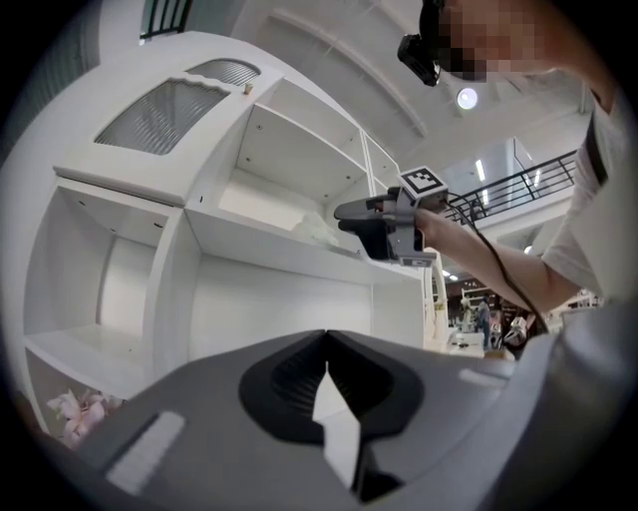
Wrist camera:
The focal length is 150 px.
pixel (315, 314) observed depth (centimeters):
48.9
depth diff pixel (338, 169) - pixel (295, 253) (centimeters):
15.3
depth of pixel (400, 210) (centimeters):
19.9
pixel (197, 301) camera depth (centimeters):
30.5
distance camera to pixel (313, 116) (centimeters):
50.9
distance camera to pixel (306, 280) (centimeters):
49.9
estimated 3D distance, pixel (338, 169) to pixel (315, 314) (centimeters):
49.2
